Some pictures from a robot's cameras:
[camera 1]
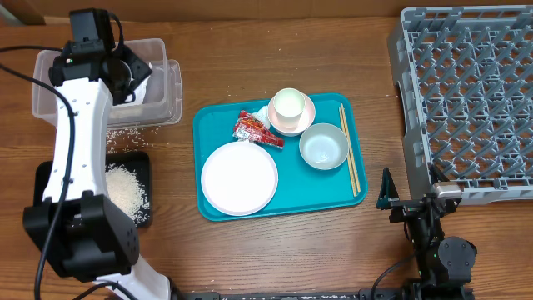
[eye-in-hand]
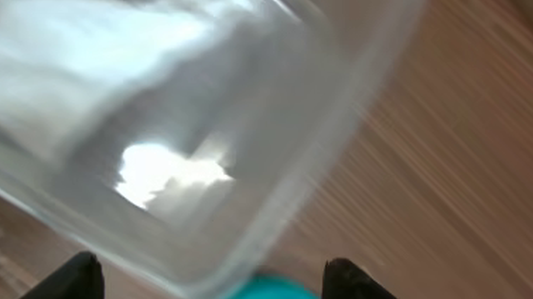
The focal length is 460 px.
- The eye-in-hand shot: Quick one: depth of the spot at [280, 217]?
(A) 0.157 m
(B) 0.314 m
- B
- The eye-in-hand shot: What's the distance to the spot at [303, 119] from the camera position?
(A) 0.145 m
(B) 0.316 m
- B
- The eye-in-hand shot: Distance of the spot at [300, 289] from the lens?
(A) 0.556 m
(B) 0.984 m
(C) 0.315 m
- C
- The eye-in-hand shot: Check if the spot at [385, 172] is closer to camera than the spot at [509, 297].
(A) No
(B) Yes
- B
